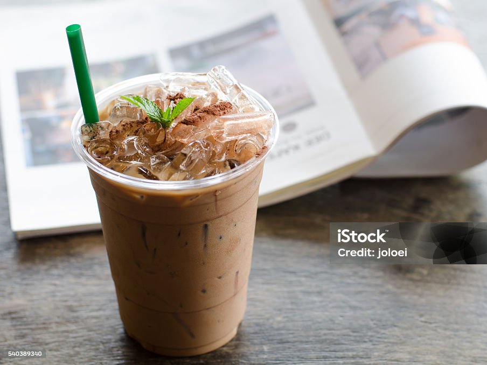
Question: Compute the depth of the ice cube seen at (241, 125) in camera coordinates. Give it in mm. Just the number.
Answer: 411

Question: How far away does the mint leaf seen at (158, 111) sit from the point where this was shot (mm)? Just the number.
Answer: 415

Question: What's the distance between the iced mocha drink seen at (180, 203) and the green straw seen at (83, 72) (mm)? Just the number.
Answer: 75

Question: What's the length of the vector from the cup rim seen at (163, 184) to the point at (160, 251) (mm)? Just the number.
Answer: 45

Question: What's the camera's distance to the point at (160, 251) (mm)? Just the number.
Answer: 420

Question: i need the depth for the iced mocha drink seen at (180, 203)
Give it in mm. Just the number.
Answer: 397

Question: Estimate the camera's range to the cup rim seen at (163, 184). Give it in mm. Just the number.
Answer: 389

